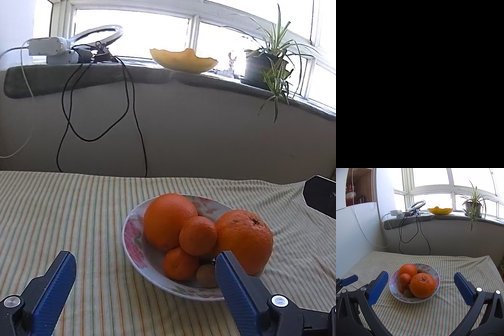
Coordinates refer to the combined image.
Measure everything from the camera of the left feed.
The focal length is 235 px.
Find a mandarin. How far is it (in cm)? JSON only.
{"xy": [198, 235], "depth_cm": 21.5}
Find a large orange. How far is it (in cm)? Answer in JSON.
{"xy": [168, 221], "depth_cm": 24.8}
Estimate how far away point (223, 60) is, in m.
1.13
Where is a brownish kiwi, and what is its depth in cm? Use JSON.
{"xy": [206, 275], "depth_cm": 22.0}
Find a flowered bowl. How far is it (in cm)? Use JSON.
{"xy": [135, 244], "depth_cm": 25.8}
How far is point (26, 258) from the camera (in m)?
0.25
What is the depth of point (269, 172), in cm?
68.6
